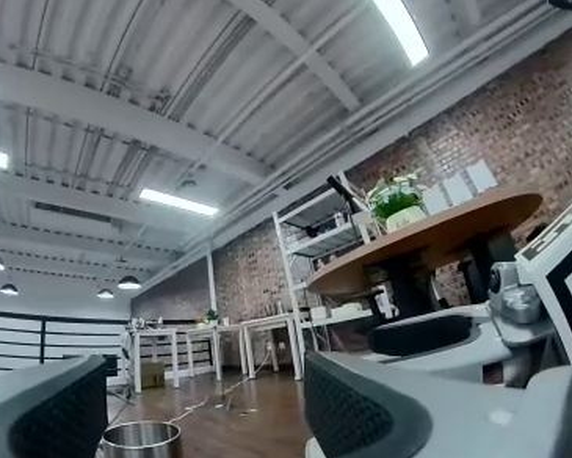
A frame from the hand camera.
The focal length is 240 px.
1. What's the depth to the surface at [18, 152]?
approx. 174 centimeters
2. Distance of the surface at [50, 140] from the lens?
approx. 190 centimeters
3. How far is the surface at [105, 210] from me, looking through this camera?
approx. 310 centimeters
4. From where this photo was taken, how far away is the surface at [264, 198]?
approx. 391 centimeters
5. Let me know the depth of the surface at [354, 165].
approx. 325 centimeters
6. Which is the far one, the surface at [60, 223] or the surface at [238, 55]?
the surface at [60, 223]
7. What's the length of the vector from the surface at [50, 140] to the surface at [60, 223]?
approx. 176 centimeters
